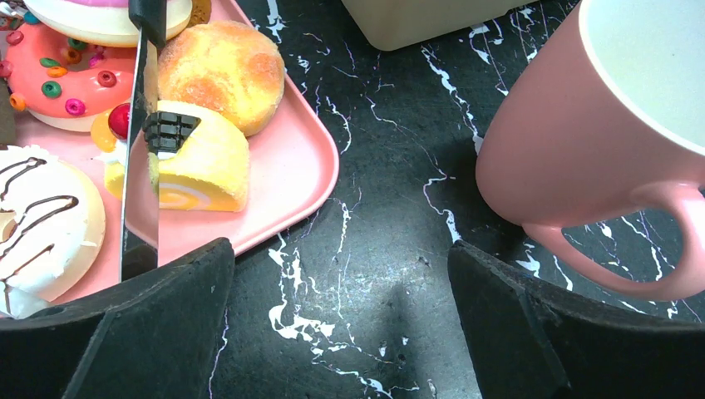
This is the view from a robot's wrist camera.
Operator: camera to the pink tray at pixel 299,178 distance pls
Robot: 194 mm
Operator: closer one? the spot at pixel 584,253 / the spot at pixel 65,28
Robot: the spot at pixel 65,28
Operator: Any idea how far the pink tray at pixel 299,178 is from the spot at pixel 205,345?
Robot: 98 mm
